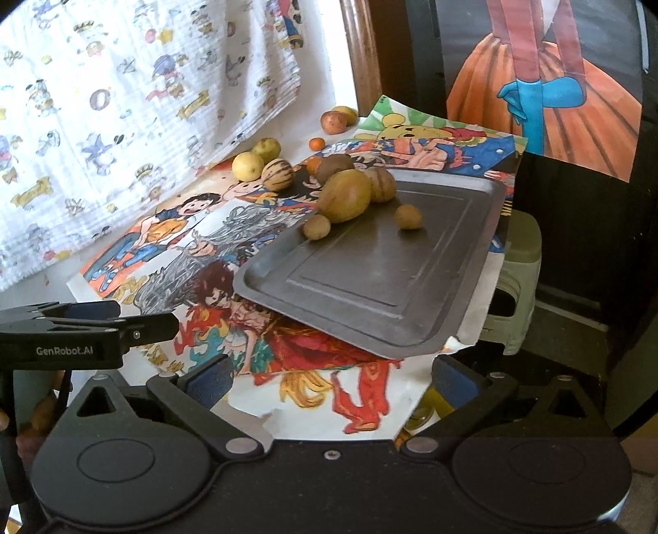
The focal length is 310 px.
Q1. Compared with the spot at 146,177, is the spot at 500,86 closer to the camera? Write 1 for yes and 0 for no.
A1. 0

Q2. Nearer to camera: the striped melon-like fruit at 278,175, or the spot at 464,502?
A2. It's the spot at 464,502.

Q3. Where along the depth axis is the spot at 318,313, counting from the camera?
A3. That's 0.245 metres.

